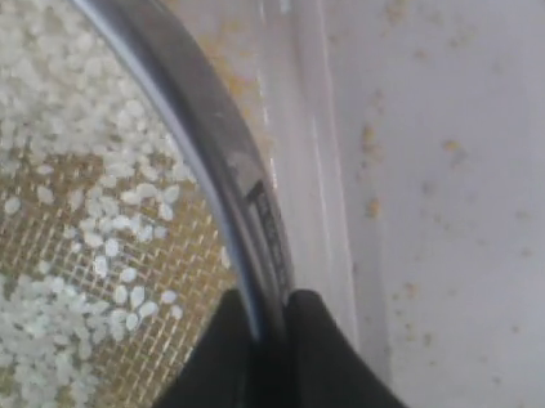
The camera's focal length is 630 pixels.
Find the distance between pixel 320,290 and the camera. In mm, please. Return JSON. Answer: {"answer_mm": 191}
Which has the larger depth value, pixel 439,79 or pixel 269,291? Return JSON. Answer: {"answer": "pixel 439,79"}
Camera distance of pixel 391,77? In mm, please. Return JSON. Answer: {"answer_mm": 162}
